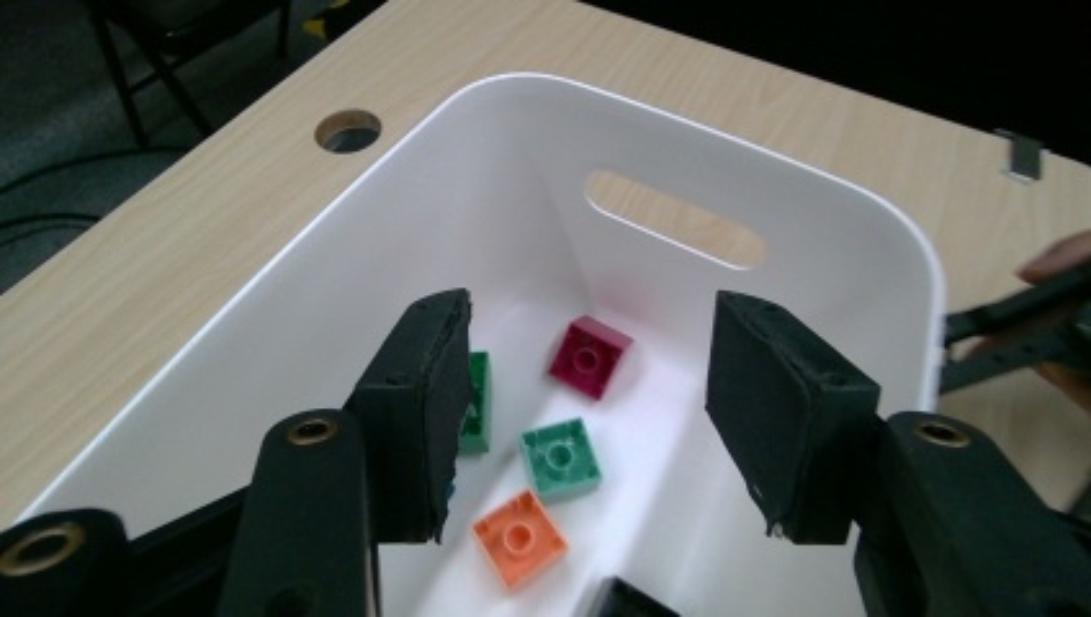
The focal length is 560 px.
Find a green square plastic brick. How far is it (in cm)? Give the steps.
Pixel: (559, 453)
Edge pixels: (550, 425), (570, 494)
Size in pixels = √((570 − 550)² + (494 − 425)²) = 72 px
Real size ≈ 3.3 cm
Depth = focal length × real size ÷ size in pixels = 560 × 3.3 ÷ 72 = 25.7 cm
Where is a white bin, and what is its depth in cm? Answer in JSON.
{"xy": [472, 214], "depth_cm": 25.5}
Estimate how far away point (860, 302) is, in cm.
20.7
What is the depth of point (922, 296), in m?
0.171
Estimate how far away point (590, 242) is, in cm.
28.1
